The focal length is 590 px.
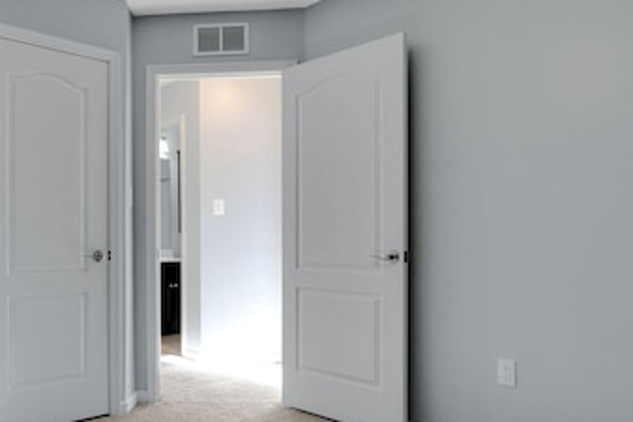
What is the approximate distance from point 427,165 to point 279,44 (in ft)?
4.17

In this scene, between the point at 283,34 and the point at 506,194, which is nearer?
the point at 506,194

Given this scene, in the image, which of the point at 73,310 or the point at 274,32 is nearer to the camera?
the point at 73,310

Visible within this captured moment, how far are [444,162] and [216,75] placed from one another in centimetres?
155

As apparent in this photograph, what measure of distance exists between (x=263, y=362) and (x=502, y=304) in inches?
99.4

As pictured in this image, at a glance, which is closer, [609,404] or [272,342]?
[609,404]

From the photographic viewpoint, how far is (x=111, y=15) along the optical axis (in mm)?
3437

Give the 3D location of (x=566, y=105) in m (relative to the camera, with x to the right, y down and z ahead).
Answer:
(1.05, -0.45, 2.83)

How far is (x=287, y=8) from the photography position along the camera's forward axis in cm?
383

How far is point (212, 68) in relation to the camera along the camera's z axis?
3756 mm

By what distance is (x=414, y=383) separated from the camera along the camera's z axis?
3.28m

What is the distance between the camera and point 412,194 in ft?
11.0

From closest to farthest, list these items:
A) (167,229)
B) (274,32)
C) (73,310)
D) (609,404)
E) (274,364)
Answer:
(609,404) < (73,310) < (274,32) < (274,364) < (167,229)

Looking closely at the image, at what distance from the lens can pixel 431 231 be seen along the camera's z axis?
3.26 metres

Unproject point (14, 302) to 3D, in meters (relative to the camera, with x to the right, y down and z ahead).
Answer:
(-1.60, 0.48, 2.88)

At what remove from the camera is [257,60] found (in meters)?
3.79

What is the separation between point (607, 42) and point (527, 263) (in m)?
0.98

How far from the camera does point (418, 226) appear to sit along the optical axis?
10.9ft

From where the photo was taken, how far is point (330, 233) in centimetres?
348

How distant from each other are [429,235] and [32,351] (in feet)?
7.28

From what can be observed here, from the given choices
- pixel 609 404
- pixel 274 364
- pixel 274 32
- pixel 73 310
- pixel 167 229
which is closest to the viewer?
pixel 609 404

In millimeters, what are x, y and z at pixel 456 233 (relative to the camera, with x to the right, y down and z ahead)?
(679, 121, 3166)

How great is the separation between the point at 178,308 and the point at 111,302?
269 centimetres
